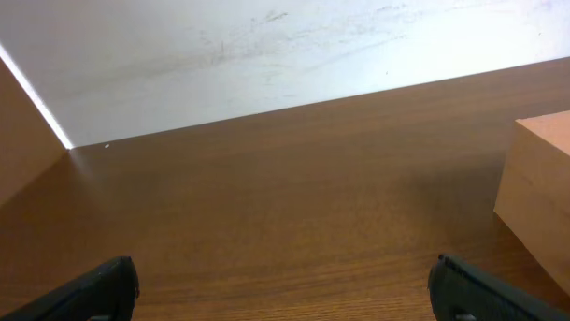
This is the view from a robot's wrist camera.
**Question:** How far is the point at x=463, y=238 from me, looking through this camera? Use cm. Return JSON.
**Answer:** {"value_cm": 27.5}

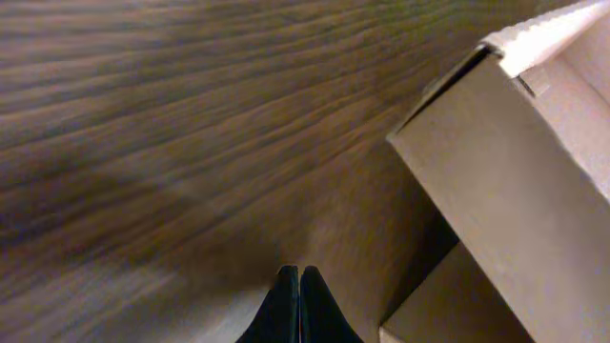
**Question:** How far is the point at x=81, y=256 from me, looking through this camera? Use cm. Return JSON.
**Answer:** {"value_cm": 6.3}

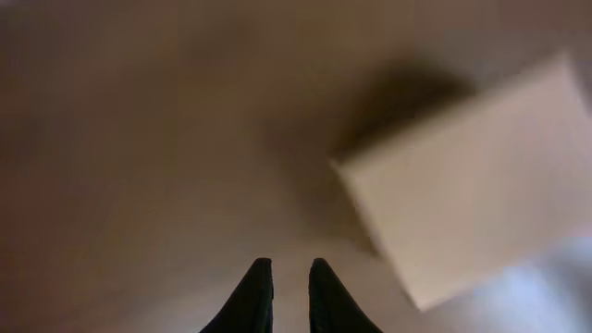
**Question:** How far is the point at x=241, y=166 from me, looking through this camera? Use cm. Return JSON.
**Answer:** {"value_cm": 35.1}

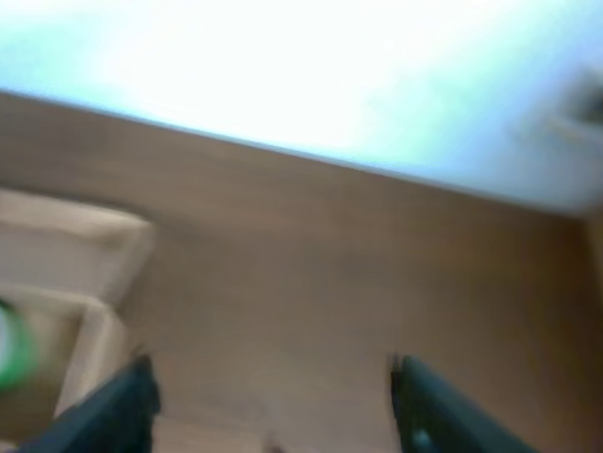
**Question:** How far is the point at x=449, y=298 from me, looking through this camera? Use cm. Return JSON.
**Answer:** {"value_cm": 57.7}

